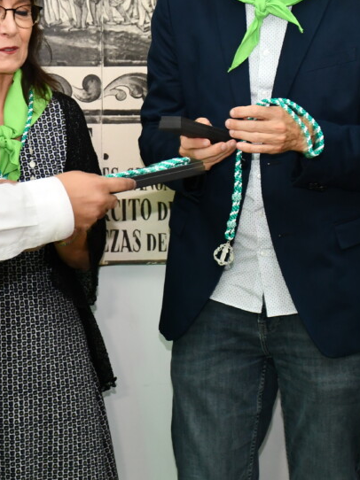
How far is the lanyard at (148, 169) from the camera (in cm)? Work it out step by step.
Edge pixels: (109, 177), (190, 158)
Physical size ~ 12.3 cm
Apparent size = sqrt((190 - 109)**2 + (177 - 158)**2) = 83 px
Focal length ~ 1980 px
Distance from the camera = focal length * physical size / apparent size = 1980 * 12.3 / 83 = 293.4 cm
